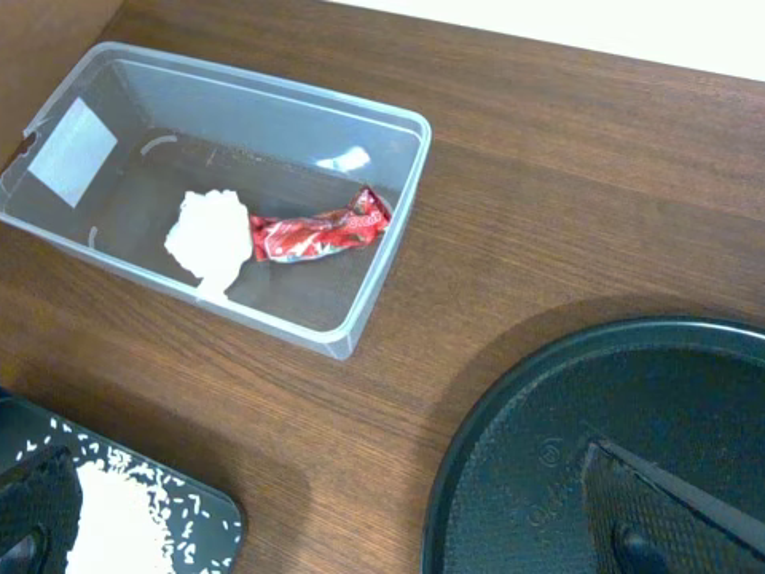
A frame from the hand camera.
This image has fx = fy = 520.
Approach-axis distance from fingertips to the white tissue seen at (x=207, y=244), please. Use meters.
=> 0.344
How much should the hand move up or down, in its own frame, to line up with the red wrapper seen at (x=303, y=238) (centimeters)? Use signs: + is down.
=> 8.0
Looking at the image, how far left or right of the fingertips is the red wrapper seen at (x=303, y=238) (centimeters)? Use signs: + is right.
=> -2.6
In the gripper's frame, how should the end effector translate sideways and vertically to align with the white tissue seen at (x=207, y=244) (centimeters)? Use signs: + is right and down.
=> -10.9, 8.9
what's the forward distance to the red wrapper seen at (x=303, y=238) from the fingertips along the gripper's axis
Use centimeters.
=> 33.6
